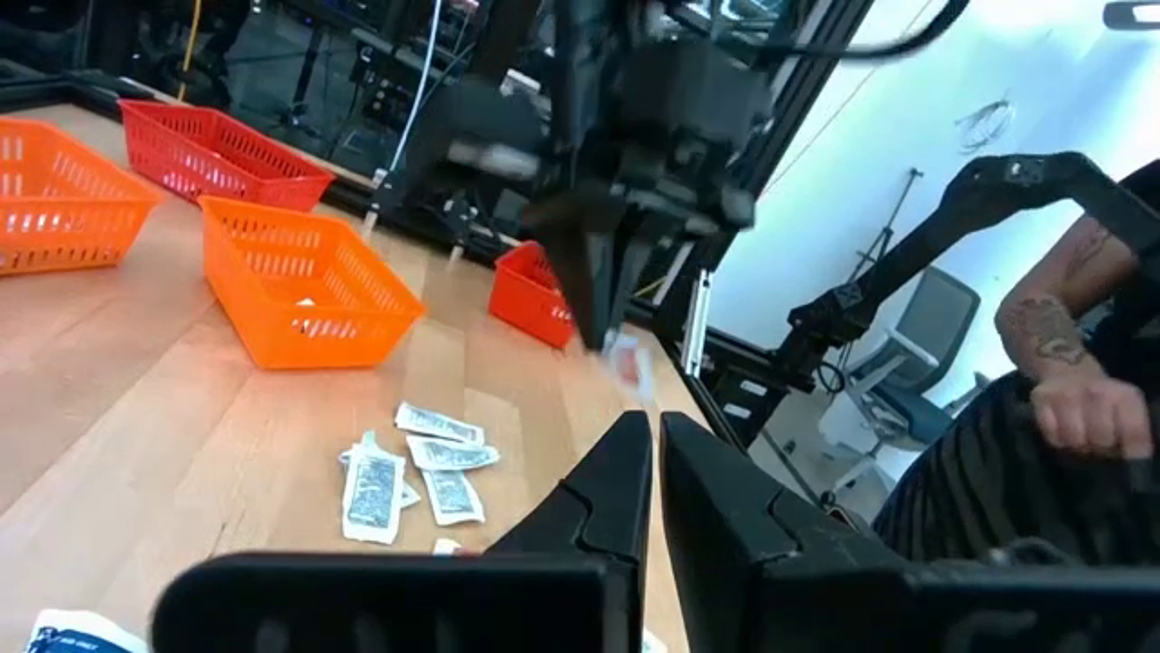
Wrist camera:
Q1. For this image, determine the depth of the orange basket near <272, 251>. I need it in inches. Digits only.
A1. 18

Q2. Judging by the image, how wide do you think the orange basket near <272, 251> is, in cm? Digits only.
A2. 16

